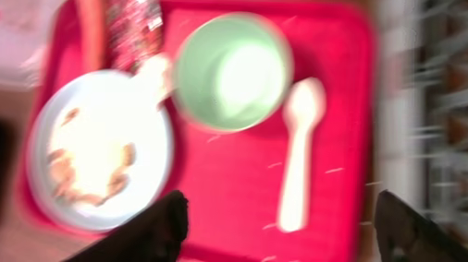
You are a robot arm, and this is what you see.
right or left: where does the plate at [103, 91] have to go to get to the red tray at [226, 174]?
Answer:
right
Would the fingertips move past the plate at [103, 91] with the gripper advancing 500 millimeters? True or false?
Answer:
true
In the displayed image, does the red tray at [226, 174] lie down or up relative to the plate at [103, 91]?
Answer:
down
